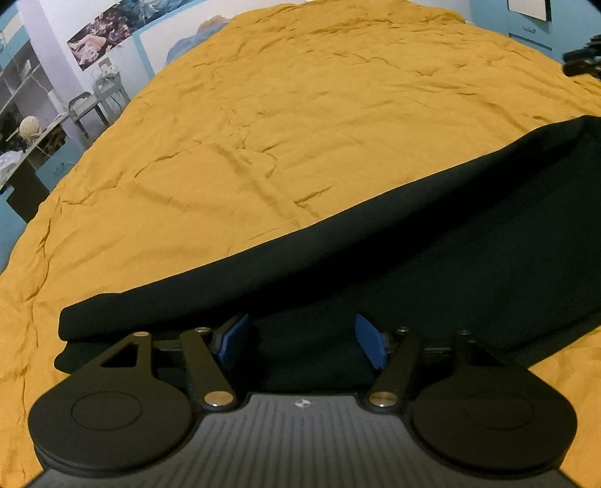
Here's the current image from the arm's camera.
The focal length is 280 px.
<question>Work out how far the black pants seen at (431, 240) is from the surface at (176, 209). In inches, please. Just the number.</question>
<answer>9.3</answer>
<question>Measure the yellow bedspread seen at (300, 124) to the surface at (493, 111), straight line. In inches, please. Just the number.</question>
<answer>10.6</answer>
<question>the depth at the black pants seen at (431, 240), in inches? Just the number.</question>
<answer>6.6</answer>
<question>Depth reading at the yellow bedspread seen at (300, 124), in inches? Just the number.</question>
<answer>13.5</answer>
